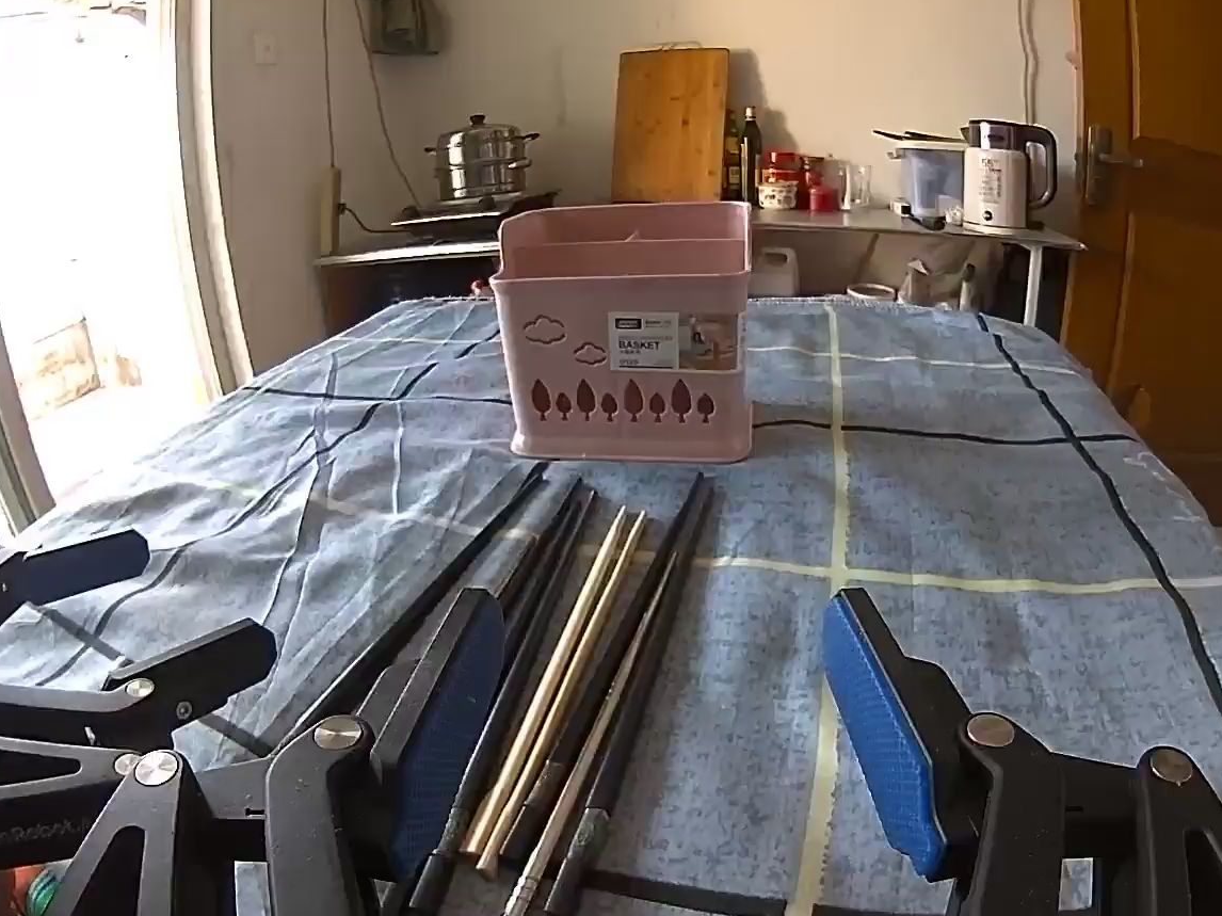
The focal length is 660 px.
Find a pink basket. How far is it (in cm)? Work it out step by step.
Position in the image: (623, 301)
Edges: (501, 333), (742, 331)
Span in pixels = sqrt((742 - 501)^2 + (333 - 331)^2) = 241 px
True span ≈ 13.9 cm
Depth = focal length * true span / span in pixels = 660 * 13.9 / 241 = 38.1 cm
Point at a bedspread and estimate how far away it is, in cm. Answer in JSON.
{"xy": [931, 460], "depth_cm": 36.2}
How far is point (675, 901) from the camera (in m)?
0.146
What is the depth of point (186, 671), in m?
0.124
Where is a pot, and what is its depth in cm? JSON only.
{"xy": [481, 162], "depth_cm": 150.8}
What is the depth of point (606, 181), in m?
1.782
